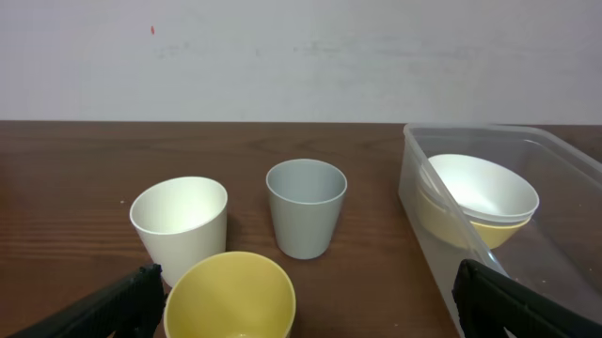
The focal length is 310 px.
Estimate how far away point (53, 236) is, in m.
0.328
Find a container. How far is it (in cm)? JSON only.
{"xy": [548, 257], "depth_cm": 32.8}
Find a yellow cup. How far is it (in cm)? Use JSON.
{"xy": [230, 299], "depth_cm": 22.6}
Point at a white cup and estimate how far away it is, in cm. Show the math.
Location: (306, 182)
Opposite edges: (306, 159), (306, 258)
Size in the image = 258 - 159 = 99 px
Real size ≈ 10.2 cm
Depth = focal length * real size / size in the image = 310 * 10.2 / 99 = 31.9 cm
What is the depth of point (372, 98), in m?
0.582
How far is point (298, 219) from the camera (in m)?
0.273
